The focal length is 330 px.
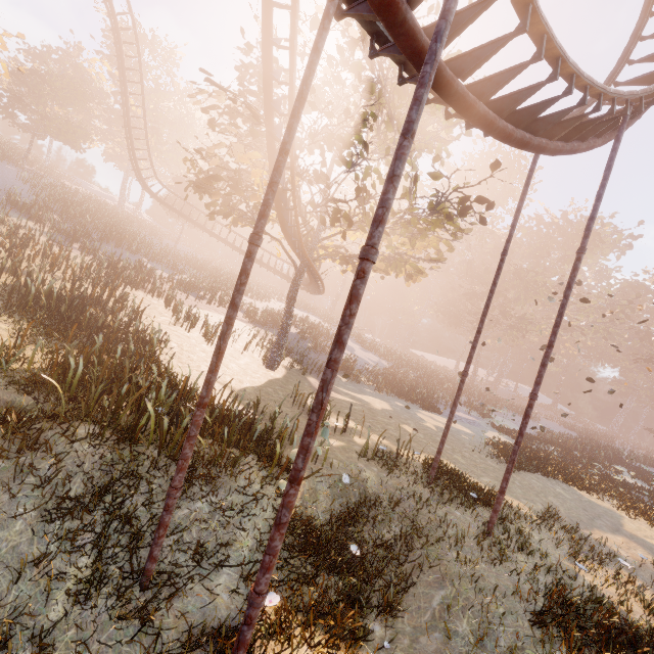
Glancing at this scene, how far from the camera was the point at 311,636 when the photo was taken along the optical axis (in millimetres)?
5016

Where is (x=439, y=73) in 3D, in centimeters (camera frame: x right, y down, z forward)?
(179, -403, 518)

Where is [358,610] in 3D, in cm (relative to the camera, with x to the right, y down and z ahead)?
(59, 533, 614)

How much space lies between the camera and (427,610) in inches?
250

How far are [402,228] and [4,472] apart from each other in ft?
61.7

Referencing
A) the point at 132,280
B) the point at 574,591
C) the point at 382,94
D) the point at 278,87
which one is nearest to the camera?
the point at 574,591

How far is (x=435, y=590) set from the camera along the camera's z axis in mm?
6684

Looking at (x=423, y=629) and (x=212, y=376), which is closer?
(x=212, y=376)

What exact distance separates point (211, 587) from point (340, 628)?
243cm

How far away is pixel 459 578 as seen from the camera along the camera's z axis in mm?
6836

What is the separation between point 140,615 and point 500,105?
10.9 metres

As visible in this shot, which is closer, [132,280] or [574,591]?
[574,591]

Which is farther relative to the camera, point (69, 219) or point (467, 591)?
point (69, 219)

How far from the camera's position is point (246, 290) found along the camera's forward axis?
135 ft

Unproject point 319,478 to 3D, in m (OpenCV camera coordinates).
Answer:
(-0.21, 4.09, 8.82)

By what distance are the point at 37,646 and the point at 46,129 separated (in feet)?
171

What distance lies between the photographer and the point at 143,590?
15.9ft

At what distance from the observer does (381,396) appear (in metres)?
24.0

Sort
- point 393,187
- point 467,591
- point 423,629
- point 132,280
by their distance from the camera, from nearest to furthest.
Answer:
point 393,187 → point 423,629 → point 467,591 → point 132,280

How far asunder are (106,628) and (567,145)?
1372 cm

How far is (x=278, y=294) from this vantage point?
49031mm

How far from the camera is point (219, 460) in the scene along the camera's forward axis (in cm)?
707

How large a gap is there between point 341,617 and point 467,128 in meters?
10.9
